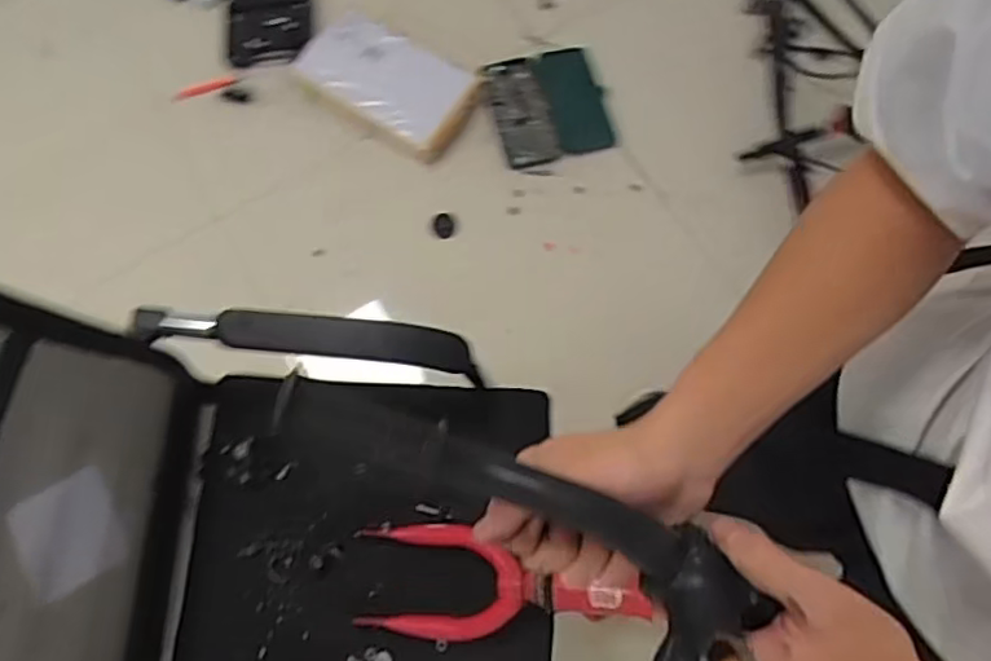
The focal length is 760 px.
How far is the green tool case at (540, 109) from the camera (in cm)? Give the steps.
Endpoints: (493, 123), (604, 93)
Real span ≈ 24.6 cm
Span in pixels = √((604 − 493)² + (123 − 93)²) = 115 px
Depth = focal length × real span ÷ span in pixels = 760 × 24.6 ÷ 115 = 162.6 cm
